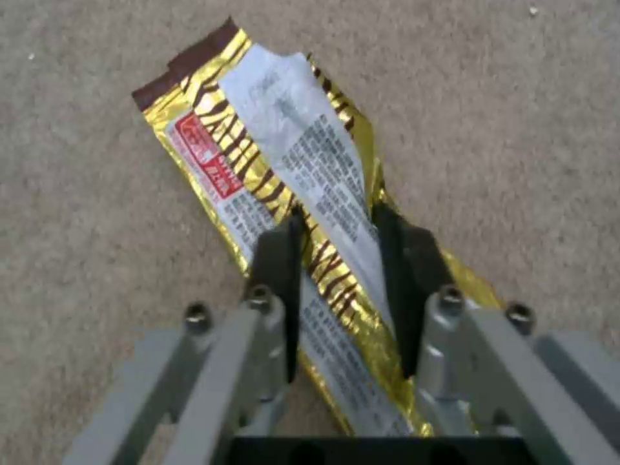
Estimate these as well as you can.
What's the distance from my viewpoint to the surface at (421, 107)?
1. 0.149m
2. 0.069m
1.

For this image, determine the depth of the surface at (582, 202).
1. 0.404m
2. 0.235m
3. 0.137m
3.

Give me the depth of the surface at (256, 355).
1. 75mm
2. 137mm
1.

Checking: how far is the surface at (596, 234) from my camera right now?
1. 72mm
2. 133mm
2.

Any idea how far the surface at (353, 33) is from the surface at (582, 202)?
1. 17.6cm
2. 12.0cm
2.

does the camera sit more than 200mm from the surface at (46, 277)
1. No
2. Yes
1.

